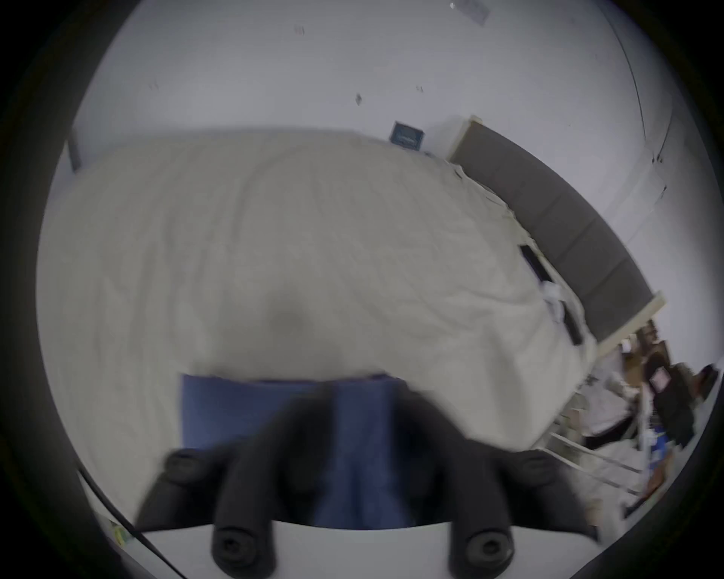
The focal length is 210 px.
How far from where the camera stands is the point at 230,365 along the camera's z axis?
0.655ft

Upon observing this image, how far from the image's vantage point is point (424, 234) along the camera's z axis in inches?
17.84

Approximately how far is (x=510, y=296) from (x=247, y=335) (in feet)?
1.632

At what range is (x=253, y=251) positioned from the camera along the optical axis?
301mm

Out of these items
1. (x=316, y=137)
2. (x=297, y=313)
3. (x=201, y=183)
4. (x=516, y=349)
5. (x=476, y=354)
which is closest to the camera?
(x=297, y=313)

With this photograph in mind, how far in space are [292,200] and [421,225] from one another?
29.6cm

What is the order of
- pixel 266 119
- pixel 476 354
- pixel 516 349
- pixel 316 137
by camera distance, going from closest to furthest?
pixel 476 354 → pixel 516 349 → pixel 266 119 → pixel 316 137

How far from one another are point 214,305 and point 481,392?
0.385 m

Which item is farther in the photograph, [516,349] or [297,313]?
[516,349]

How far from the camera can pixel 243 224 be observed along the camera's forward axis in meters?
0.331

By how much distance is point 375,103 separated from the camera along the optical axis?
0.742 m

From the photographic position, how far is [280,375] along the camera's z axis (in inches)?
8.34

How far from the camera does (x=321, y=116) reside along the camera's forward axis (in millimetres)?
742

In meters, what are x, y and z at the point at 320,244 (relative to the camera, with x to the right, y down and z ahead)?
(-0.070, -0.077, 0.348)

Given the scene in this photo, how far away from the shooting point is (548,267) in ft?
1.768

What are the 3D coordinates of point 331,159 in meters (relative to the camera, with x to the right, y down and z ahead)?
(-0.106, -0.443, 0.633)

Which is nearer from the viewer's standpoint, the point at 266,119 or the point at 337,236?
the point at 337,236

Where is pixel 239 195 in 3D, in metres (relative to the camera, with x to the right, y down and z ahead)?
(-0.267, -0.204, 0.384)

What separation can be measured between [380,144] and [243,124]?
26.33 inches

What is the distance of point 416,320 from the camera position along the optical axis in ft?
0.997

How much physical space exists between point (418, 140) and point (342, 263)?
1.013m

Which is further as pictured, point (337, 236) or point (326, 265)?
point (337, 236)

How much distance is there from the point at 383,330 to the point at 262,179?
1.499 feet
